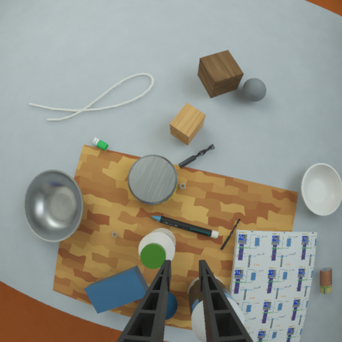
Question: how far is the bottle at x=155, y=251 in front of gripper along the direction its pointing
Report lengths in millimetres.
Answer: 79 millimetres.

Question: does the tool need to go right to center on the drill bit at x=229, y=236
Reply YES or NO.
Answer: YES.

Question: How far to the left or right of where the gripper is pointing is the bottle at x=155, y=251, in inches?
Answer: Left by 1.3 inches.

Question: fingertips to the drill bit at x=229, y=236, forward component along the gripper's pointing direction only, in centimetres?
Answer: 21.8 centimetres.

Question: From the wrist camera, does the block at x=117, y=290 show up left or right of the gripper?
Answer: Left.

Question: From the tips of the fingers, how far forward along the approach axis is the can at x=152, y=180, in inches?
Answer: 8.4 inches.

